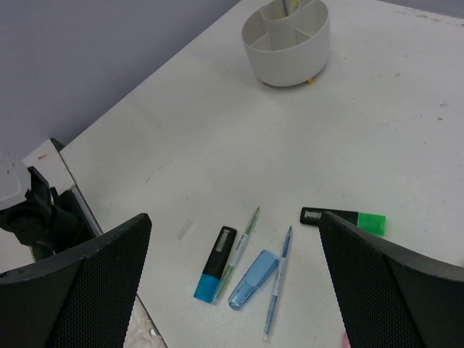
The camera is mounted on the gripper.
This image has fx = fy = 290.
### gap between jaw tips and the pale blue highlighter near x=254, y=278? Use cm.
24.2 cm

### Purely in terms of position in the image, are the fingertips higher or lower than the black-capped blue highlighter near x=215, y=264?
higher

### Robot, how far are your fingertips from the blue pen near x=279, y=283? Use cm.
24.7 cm

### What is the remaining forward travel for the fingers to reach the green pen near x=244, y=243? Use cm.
10.5 cm

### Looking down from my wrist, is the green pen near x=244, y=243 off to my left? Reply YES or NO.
NO

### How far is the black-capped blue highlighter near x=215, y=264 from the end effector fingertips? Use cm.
25.9 cm

